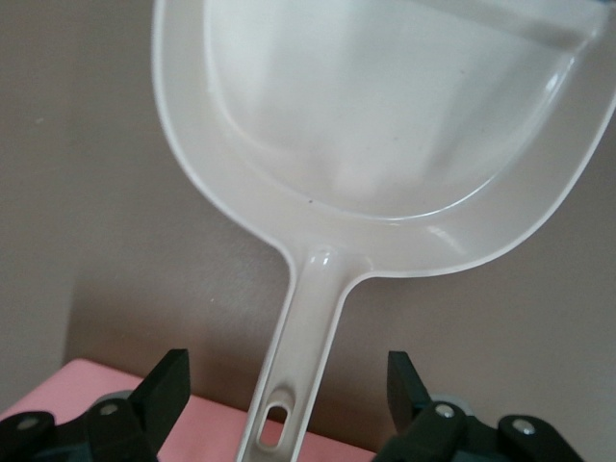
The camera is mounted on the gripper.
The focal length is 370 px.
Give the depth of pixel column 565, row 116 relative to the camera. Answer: 207 mm
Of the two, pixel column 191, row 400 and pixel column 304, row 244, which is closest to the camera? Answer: pixel column 304, row 244
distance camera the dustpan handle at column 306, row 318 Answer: 195 mm
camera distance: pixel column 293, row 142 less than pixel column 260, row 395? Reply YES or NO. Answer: NO
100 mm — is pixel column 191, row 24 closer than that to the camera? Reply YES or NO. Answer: NO
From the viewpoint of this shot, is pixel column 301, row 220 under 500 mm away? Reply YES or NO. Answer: YES
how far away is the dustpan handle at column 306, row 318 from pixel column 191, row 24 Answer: 170 mm
